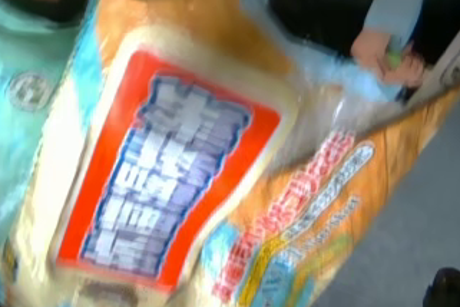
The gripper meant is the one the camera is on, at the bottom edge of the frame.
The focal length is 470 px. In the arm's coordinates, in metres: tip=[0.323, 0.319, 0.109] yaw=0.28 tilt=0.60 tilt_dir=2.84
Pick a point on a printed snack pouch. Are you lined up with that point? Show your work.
Printed snack pouch: at (305, 0)
Where the gripper would land if lowered vertically: (281, 223)
Gap right in the image ≈ 0.009 m
Gap up in the image ≈ 0.064 m
Image right, in the arm's axes = (cos(yaw), sin(yaw)) = (cos(0.28), sin(0.28)) = (0.961, 0.276)
Image up, in the arm's axes = (-sin(yaw), cos(yaw)) = (-0.276, 0.961)
Move = gap right × image right + gap up × image up = 0.009 × (0.961, 0.276) + 0.064 × (-0.276, 0.961) = (-0.009, 0.064) m
Goal = tip + move = (0.323, 0.319) + (-0.009, 0.064) = (0.314, 0.383) m
Distance to move = √((-0.009)² + 0.064²) = 0.065 m
Lined up (within 0.02 m)? 0.065 ≥ 0.02, so no
